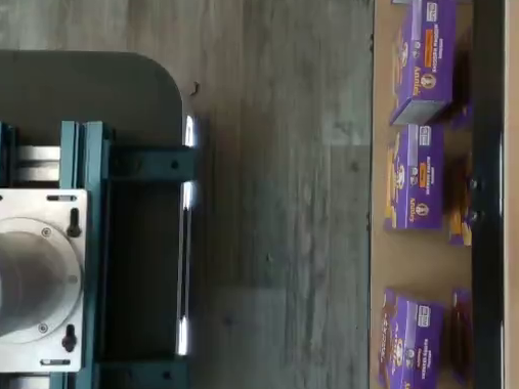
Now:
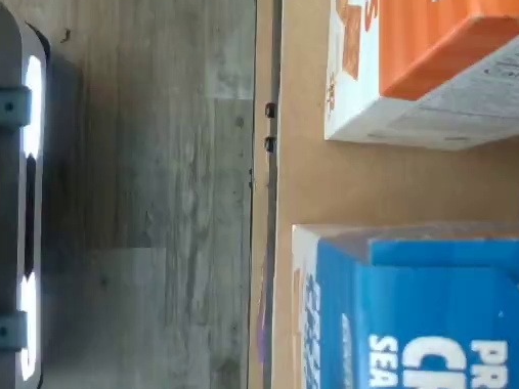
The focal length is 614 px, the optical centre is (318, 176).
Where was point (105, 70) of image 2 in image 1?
[230, 120]
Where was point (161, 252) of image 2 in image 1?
[281, 293]
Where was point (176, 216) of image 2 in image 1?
[295, 258]
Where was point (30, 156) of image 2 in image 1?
[185, 208]
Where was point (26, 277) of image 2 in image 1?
[181, 324]
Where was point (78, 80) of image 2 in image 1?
[205, 130]
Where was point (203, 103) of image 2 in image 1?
[319, 150]
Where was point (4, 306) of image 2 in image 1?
[165, 351]
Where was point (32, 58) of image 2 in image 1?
[188, 119]
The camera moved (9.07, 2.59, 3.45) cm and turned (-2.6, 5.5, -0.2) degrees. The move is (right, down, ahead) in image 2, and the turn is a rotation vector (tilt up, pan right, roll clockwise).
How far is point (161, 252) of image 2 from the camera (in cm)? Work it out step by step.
Same point in image 1: (281, 293)
Lens distortion: small
Corrected for the turn = (281, 293) rotated by (2.6, -5.5, 0.2) degrees = (221, 265)
Parallax in x = 221 - 161 = 60 px
Pixels from centre = 221 - 318 = -97 px
Depth = (focal length · move right - pixels from centre · move ahead) / parallax = (614 · 9.07 - (-97) · 3.45) / 60 = (5568.98 - (-334.65)) / 60 = 5903.63 / 60 = 98.4 cm
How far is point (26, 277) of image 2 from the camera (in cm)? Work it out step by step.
Same point in image 1: (181, 324)
Lens distortion: small
Corrected for the turn = (181, 324) rotated by (2.6, -5.5, 0.2) degrees = (119, 298)
Parallax in x = 119 - 26 = 93 px
Pixels from centre = 119 - 318 = -199 px
Depth = (focal length · move right - pixels from centre · move ahead) / parallax = (614 · 9.07 - (-199) · 3.45) / 93 = (5568.98 - (-686.55)) / 93 = 6255.53 / 93 = 67.3 cm
